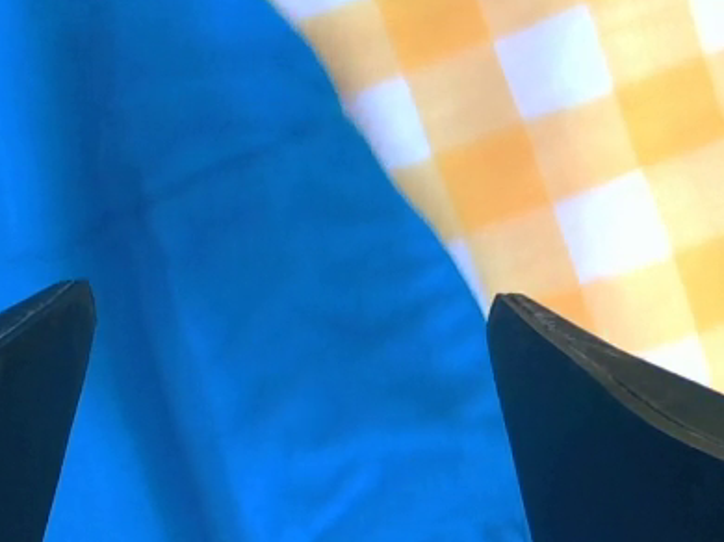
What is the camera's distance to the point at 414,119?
0.20 metres

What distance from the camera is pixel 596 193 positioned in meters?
0.21

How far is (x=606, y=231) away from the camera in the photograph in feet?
0.69

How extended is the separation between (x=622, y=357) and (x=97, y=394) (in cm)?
16.2

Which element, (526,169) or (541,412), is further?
(526,169)

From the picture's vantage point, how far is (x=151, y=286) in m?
0.21

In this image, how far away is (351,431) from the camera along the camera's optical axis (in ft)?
0.72

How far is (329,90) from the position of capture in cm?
20.2

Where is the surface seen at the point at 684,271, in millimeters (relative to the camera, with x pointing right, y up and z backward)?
(90, 0, -212)

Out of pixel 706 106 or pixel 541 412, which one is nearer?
pixel 541 412

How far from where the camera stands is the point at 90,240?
20.8cm

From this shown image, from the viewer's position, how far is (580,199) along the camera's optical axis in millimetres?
208

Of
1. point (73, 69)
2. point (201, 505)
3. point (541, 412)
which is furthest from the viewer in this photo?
point (201, 505)

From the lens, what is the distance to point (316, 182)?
206 mm

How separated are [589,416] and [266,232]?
125mm

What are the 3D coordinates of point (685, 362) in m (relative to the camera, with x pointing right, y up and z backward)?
(0.092, -0.026, -0.216)

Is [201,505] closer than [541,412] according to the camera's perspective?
No

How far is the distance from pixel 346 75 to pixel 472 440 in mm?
111

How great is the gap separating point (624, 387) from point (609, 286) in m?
0.12

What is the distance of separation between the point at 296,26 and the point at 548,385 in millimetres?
126

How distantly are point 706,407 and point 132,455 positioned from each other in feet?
0.58

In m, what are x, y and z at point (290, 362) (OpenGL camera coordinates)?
(-0.021, -0.027, -0.216)

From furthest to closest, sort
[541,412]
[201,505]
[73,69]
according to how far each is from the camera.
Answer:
[201,505] > [73,69] > [541,412]
